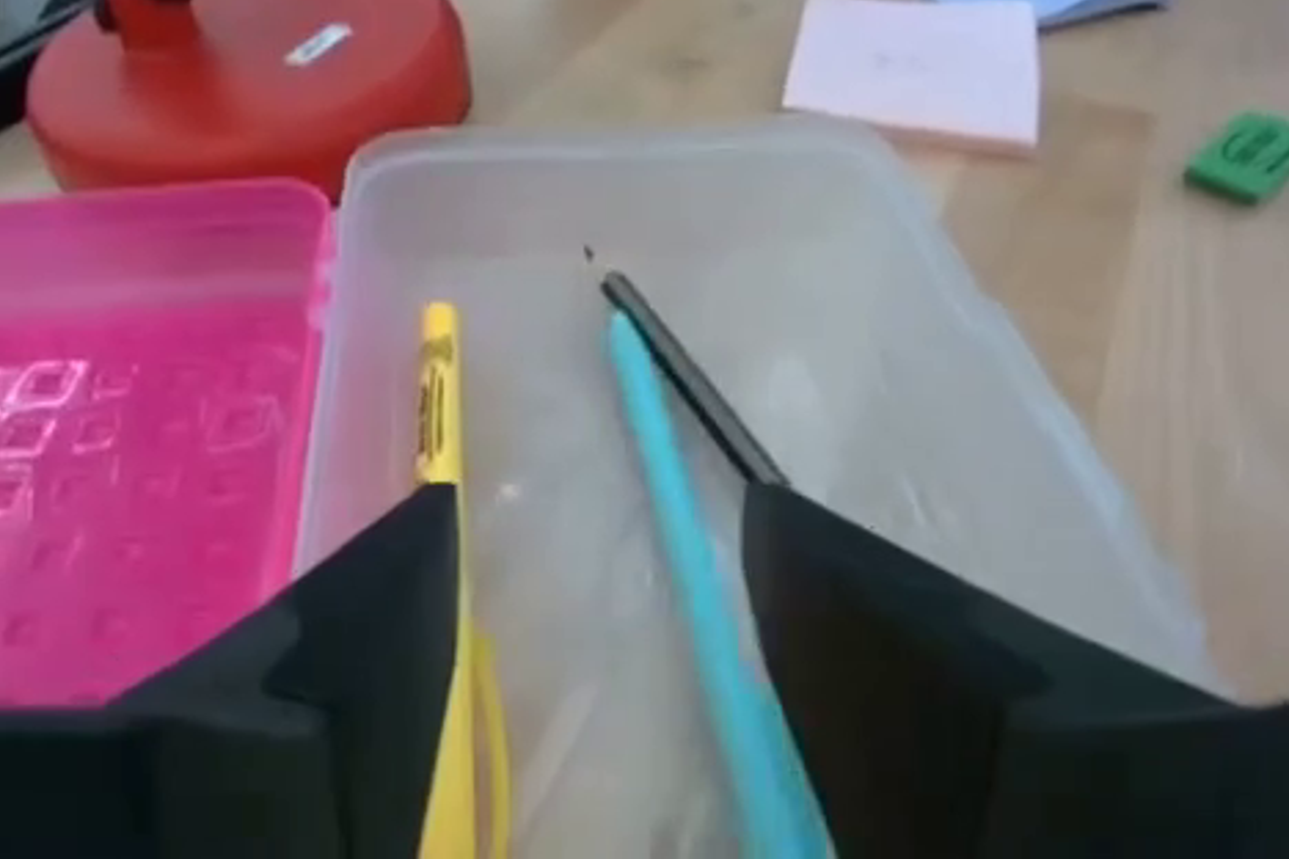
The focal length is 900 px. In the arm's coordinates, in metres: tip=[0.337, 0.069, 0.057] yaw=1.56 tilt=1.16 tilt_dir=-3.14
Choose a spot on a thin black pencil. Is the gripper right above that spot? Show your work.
Thin black pencil: pixel (684, 378)
Going straight down, the gripper lands at: (593, 743)
Offset right in the picture ≈ 0.024 m
Offset up in the picture ≈ 0.078 m
Picture right, in the arm's axes = (cos(yaw), sin(yaw)) = (cos(1.56), sin(1.56)) = (0.011, 1.000)
Picture up, in the arm's axes = (-sin(yaw), cos(yaw)) = (-1.000, 0.011)
Move = offset right * picture right + offset up * picture up = 0.024 * (0.011, 1.000) + 0.078 * (-1.000, 0.011) = (-0.078, 0.025) m
Target = tip + move = (0.337, 0.069) + (-0.078, 0.025) = (0.259, 0.094) m
Distance to move = sqrt((-0.078)^2 + 0.025^2) = 0.082 m
Lined up (within 0.02 m)? 0.082 >= 0.02, so no
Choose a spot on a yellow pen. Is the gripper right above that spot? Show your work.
Yellow pen: pixel (439, 406)
Going straight down, the gripper lands at: (593, 743)
Offset right in the picture ≈ -0.030 m
Offset up in the picture ≈ 0.068 m
Picture right, in the arm's axes = (cos(yaw), sin(yaw)) = (cos(1.56), sin(1.56)) = (0.011, 1.000)
Picture up, in the arm's axes = (-sin(yaw), cos(yaw)) = (-1.000, 0.011)
Move = offset right * picture right + offset up * picture up = -0.030 * (0.011, 1.000) + 0.068 * (-1.000, 0.011) = (-0.068, -0.029) m
Target = tip + move = (0.337, 0.069) + (-0.068, -0.029) = (0.269, 0.040) m
Distance to move = sqrt((-0.068)^2 + (-0.029)^2) = 0.074 m
Lined up (within 0.02 m)? 0.074 >= 0.02, so no
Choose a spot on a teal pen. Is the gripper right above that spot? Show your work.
Teal pen: pixel (681, 516)
Going straight down, the gripper lands at: (593, 743)
Offset right in the picture ≈ 0.019 m
Offset up in the picture ≈ 0.040 m
Picture right, in the arm's axes = (cos(yaw), sin(yaw)) = (cos(1.56), sin(1.56)) = (0.011, 1.000)
Picture up, in the arm's axes = (-sin(yaw), cos(yaw)) = (-1.000, 0.011)
Move = offset right * picture right + offset up * picture up = 0.019 * (0.011, 1.000) + 0.040 * (-1.000, 0.011) = (-0.040, 0.019) m
Target = tip + move = (0.337, 0.069) + (-0.040, 0.019) = (0.297, 0.088) m
Distance to move = sqrt((-0.040)^2 + 0.019^2) = 0.044 m
Lined up (within 0.02 m)? 0.044 >= 0.02, so no
